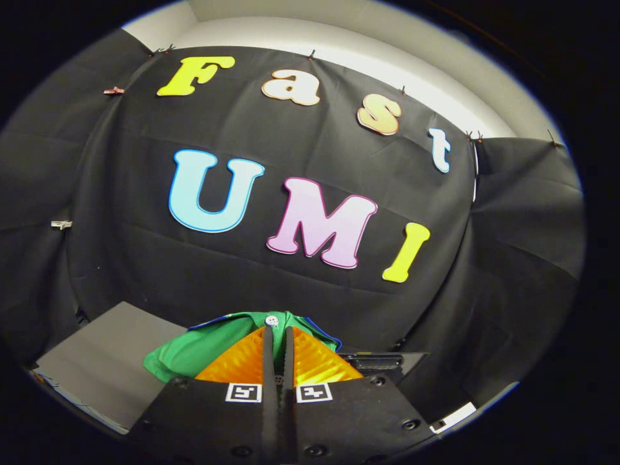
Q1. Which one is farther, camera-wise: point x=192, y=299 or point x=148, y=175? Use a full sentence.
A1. Comparing how far point x=192, y=299 and point x=148, y=175 are from the camera, the farther is point x=192, y=299.

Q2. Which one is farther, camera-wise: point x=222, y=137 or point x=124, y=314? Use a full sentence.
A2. Comparing how far point x=222, y=137 and point x=124, y=314 are from the camera, the farther is point x=222, y=137.

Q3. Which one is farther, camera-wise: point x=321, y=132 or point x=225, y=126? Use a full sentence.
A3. Comparing how far point x=321, y=132 and point x=225, y=126 are from the camera, the farther is point x=321, y=132.

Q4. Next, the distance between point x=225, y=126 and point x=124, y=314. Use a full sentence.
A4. Going straight from point x=225, y=126 to point x=124, y=314 covers 30.5 inches.

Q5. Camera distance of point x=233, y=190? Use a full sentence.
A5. The estimated depth of point x=233, y=190 from the camera is 28.5 inches.

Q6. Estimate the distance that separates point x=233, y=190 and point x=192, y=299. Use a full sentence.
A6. The 3D distance between point x=233, y=190 and point x=192, y=299 comes to 21.6 inches.

